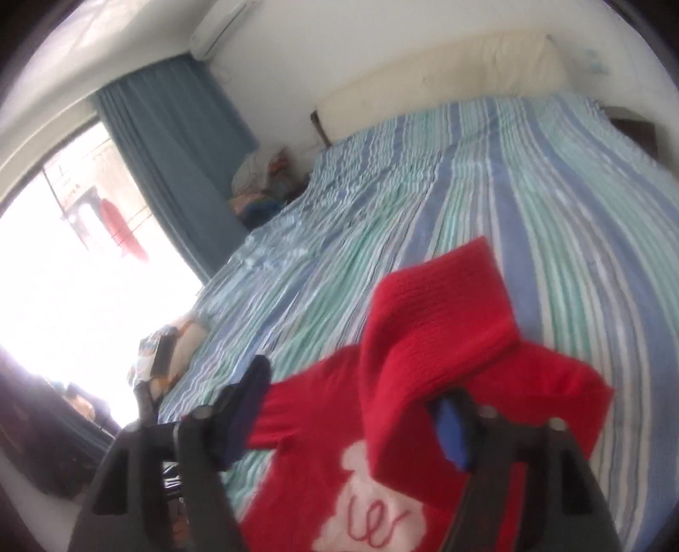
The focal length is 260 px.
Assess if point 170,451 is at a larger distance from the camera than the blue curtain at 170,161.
no
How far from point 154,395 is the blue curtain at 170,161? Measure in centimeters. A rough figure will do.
about 170cm
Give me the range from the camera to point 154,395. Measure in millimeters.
about 581mm
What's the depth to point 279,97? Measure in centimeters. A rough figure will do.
about 161cm
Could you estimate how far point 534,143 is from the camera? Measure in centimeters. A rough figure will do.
about 61cm
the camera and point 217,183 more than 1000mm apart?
yes
